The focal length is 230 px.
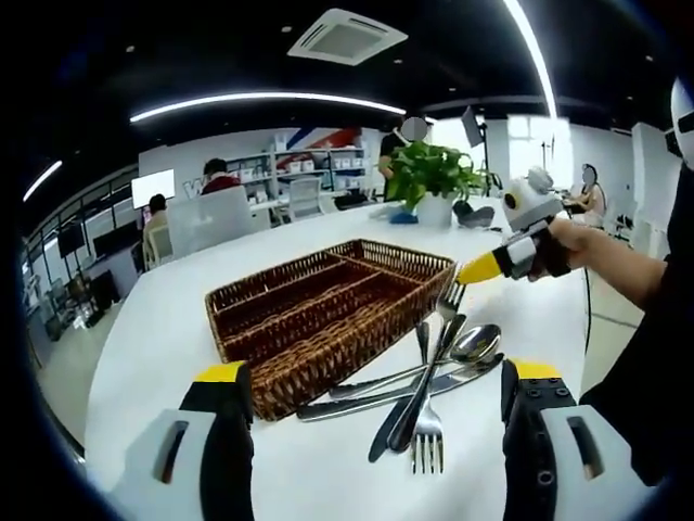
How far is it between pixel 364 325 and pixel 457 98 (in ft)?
15.477

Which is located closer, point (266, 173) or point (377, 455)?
point (377, 455)

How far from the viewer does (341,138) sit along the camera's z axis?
4.753 meters

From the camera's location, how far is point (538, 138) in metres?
2.932

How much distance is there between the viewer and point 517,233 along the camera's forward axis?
0.256 m

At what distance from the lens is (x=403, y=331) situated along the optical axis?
0.905 ft

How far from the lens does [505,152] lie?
350.1 centimetres

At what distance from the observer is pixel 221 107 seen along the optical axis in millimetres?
2658

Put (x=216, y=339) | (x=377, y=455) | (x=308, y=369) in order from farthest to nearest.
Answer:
(x=216, y=339) → (x=308, y=369) → (x=377, y=455)

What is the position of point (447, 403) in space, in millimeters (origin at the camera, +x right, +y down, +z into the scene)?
(75, 127, 177)

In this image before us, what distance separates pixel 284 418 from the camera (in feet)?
0.563

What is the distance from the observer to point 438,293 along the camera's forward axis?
320 mm

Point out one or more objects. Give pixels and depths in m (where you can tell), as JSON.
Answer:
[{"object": "knife", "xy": [369, 402], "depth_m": 0.191}, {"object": "potted plant", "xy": [434, 174], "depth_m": 0.659}, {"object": "fork", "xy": [426, 445], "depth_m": 0.140}, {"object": "white table", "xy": [152, 337]}, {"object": "spoon", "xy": [477, 342], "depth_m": 0.225}, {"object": "brown wicker basket", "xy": [277, 299], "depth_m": 0.330}]

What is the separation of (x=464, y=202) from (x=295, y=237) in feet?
2.089

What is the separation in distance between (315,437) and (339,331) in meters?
0.150

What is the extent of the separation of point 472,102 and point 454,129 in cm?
93.1

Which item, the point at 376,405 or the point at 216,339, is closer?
the point at 376,405

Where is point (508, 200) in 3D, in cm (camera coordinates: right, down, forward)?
(19.1, -8.9, 25.8)
